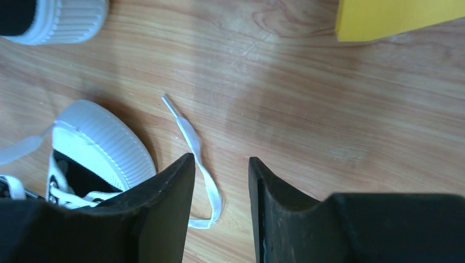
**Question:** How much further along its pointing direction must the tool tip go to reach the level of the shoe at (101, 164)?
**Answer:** 0.017 meters

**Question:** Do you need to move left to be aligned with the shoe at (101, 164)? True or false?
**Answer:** true

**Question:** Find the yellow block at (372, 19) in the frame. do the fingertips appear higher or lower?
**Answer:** lower

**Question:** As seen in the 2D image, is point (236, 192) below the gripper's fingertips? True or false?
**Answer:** true

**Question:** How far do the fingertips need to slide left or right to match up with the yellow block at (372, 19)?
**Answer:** right: 0.054 meters

